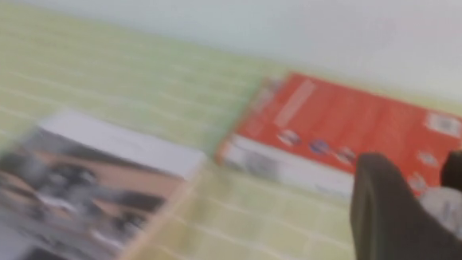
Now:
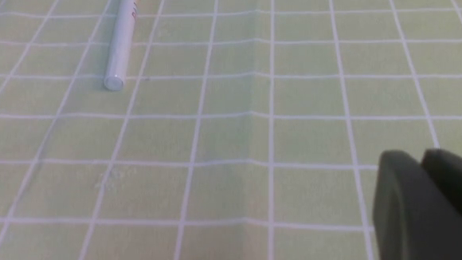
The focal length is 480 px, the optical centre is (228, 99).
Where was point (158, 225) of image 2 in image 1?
out of view
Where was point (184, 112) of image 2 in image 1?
out of view
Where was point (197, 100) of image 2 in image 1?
out of view
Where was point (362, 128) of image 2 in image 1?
out of view
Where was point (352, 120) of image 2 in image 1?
out of view
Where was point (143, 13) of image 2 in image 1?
out of view
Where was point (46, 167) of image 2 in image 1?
out of view
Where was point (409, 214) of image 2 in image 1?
on the gripper
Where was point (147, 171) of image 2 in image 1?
out of view
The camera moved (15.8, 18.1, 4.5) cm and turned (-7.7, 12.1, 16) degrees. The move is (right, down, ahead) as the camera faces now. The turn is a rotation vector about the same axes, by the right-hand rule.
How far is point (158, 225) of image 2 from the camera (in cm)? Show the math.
Match in image 1: out of view, so can't triangulate
Estimated depth: about 25.4 cm
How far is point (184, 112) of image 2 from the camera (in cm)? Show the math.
Match in image 1: out of view, so can't triangulate
Estimated depth: about 31.4 cm
